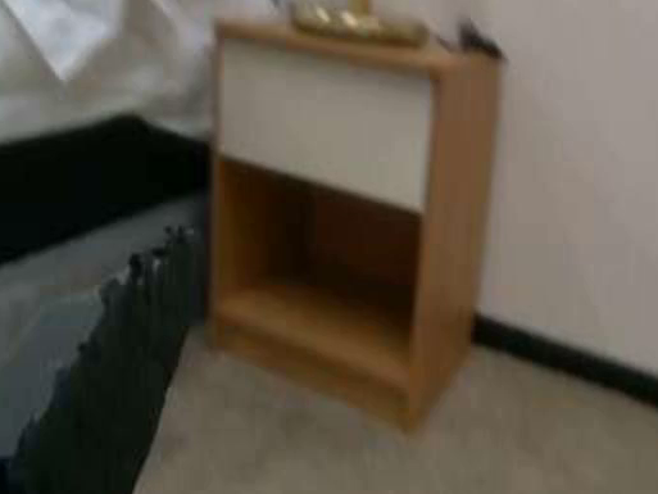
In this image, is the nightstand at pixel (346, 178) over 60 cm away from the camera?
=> yes
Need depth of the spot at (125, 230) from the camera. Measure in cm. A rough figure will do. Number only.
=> 104
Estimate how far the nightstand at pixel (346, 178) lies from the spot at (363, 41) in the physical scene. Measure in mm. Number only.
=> 161
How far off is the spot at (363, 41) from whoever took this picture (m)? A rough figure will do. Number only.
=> 0.96
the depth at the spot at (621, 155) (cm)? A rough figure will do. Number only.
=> 105
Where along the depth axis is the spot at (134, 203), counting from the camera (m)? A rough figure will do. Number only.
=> 1.06
